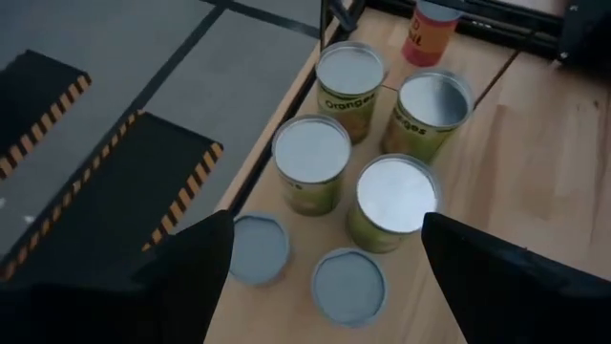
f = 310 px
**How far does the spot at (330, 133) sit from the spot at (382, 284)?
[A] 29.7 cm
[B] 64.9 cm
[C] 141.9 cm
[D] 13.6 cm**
D

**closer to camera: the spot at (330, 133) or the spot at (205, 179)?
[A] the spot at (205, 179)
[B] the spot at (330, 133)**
B

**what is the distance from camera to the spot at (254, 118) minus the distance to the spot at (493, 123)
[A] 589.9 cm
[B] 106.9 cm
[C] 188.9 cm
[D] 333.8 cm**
B

